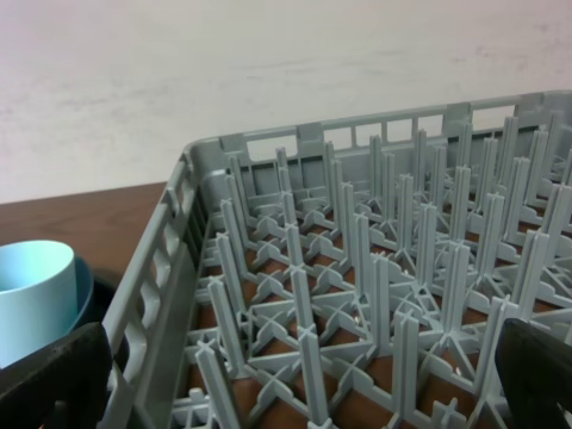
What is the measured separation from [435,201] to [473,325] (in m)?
0.178

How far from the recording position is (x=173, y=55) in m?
0.533

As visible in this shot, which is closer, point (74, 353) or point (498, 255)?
point (74, 353)

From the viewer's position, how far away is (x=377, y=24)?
1.712 feet

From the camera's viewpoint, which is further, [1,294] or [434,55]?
[434,55]

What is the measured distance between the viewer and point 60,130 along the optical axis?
581 mm

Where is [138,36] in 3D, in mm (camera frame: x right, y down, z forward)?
(-196, -238, 521)

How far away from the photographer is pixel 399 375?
0.730 ft

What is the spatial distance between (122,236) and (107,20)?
0.929 feet

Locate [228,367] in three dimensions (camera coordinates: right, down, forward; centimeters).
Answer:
(-4.2, 11.2, 28.3)

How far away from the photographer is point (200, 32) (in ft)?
1.708

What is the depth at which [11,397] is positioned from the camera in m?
0.067

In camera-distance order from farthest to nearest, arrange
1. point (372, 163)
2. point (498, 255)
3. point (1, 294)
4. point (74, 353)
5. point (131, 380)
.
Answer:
point (372, 163)
point (498, 255)
point (1, 294)
point (131, 380)
point (74, 353)

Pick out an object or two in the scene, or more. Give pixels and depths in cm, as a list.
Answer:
- light blue cup [19, 297]: 26.6 cm
- grey dishwasher rack [400, 238]: 38.0 cm

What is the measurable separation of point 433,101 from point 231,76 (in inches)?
11.89

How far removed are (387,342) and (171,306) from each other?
164 mm

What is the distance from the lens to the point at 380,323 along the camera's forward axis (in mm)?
275

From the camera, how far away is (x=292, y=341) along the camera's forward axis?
0.296m
